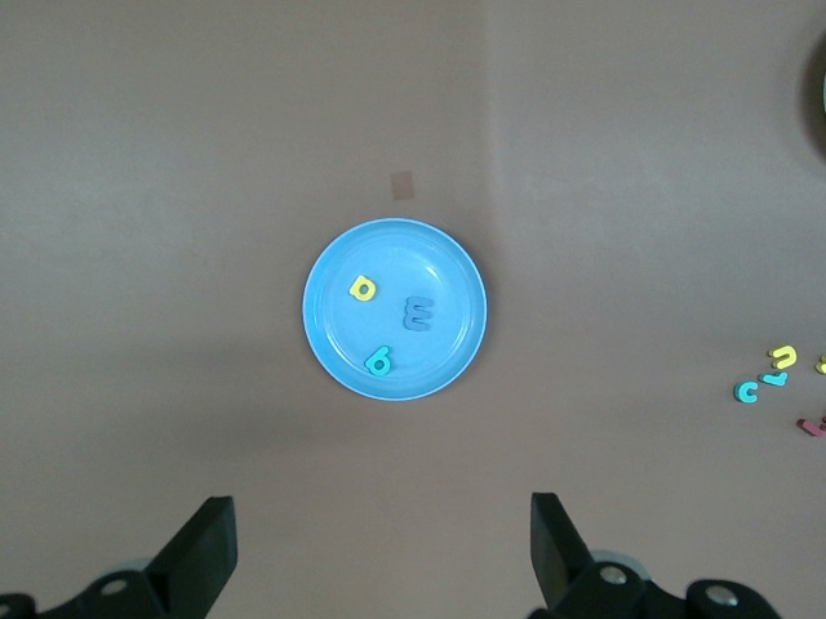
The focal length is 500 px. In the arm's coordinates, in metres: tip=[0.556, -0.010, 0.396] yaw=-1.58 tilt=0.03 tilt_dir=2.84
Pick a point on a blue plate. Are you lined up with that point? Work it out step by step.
Blue plate: pixel (439, 258)
Going straight down, the gripper lands at: (411, 328)
Error right in the picture ≈ 0.031 m
Error up in the picture ≈ 0.077 m
Picture right, in the arm's axes = (cos(yaw), sin(yaw)) = (cos(-1.58), sin(-1.58)) = (-0.009, -1.000)
Picture up, in the arm's axes = (-sin(yaw), cos(yaw)) = (1.000, -0.009)
Move = error right × picture right + error up × picture up = 0.031 × (-0.009, -1.000) + 0.077 × (1.000, -0.009) = (0.077, -0.032) m
Target = tip + move = (0.556, -0.010) + (0.077, -0.032) = (0.633, -0.042) m
Length of the move = √(0.077² + (-0.032)²) = 0.083 m
Lined up (within 0.02 m)? 0.083 ≥ 0.02, so no
